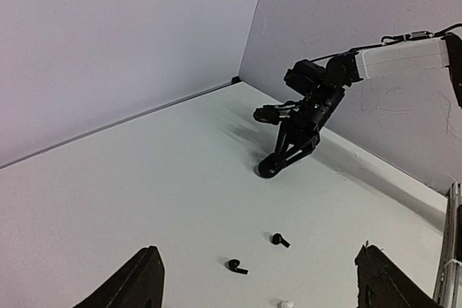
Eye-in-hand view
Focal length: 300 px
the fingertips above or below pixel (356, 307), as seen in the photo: above
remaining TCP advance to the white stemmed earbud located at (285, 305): 14.2 centimeters
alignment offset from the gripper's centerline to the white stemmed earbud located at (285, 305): right: 3.8 centimeters, down: 30.0 centimeters
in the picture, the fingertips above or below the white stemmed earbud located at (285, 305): above
